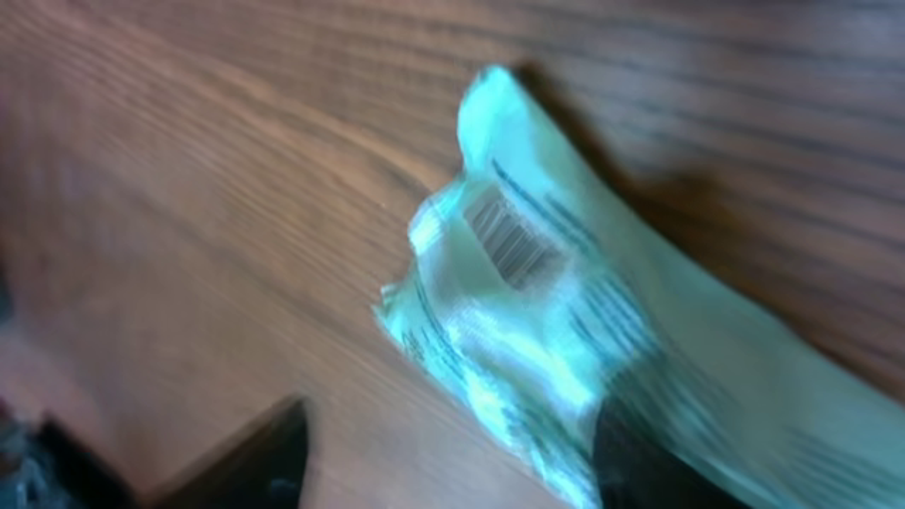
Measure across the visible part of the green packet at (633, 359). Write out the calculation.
Actual span ~ 6.2 cm
Edge pixels: (536, 472), (707, 273)
Span in the image = sqrt((707 - 536)**2 + (472 - 273)**2) = 262 px
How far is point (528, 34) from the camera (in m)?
0.108
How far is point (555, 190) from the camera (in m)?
0.092
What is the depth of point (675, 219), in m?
0.108
